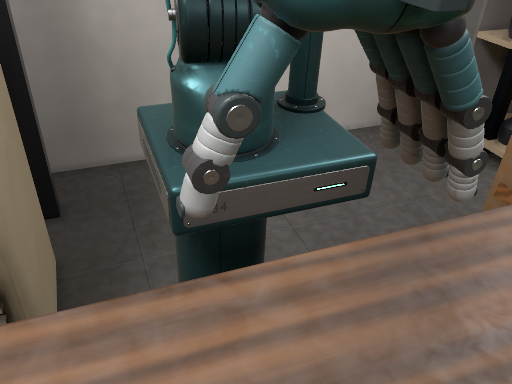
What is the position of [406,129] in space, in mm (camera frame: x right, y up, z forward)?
(95, 39, 283)

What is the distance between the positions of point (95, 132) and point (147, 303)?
1.734 m

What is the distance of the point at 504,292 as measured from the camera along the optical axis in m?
0.535

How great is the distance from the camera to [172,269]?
1598mm

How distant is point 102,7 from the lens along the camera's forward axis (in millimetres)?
1807

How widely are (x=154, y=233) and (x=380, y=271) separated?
1.324 metres

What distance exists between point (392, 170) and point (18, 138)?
1.655 metres

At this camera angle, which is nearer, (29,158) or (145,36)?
(29,158)

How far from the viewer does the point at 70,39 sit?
1827 mm

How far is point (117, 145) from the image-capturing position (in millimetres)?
2144

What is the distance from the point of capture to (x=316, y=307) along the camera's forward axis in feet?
1.657

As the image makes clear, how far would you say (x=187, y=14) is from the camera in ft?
1.784

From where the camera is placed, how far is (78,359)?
1.439ft

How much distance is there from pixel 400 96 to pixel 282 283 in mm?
317

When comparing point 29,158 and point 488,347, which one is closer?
point 488,347

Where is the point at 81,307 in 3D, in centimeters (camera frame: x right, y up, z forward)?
(-19.1, -12.6, 49.3)

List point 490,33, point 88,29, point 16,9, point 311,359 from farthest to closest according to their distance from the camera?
point 490,33 → point 88,29 → point 16,9 → point 311,359

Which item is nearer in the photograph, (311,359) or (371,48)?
(371,48)

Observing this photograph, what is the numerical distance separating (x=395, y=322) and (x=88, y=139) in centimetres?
187.5

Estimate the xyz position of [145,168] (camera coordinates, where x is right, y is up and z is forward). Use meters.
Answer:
(-0.531, 0.113, 2.163)

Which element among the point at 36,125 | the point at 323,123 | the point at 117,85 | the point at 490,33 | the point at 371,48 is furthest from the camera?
the point at 490,33

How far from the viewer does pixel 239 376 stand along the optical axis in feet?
1.410

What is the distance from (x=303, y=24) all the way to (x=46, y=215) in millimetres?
1833
